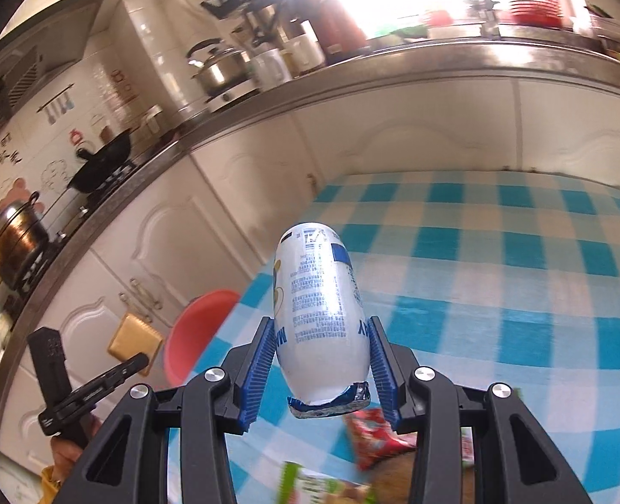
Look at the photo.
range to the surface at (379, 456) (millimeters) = 140
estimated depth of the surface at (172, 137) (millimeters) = 939
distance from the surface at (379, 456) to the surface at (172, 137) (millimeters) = 1205
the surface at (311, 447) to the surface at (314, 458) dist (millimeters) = 11
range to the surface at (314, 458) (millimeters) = 168
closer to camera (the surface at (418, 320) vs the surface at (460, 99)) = surface at (418, 320)
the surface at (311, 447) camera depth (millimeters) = 177
